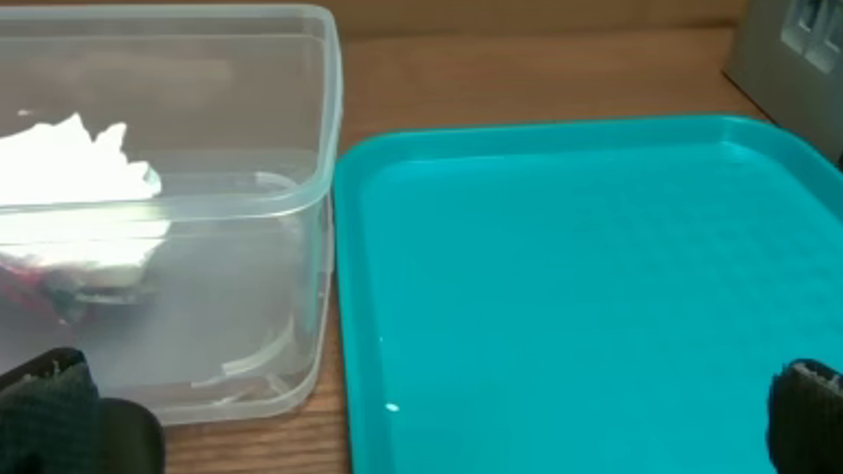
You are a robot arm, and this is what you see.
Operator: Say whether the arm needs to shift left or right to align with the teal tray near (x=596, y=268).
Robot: Right.
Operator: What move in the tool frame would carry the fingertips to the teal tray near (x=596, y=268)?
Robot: Right by 0.081 meters, down by 0.147 meters, forward by 0.226 meters.
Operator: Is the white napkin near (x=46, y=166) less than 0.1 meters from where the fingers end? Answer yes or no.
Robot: No.
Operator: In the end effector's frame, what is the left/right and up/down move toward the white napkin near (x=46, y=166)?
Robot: Left by 0.182 meters, down by 0.083 meters.
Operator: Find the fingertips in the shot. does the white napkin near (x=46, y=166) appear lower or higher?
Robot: Higher.
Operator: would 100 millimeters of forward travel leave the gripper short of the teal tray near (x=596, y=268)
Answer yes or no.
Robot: Yes.
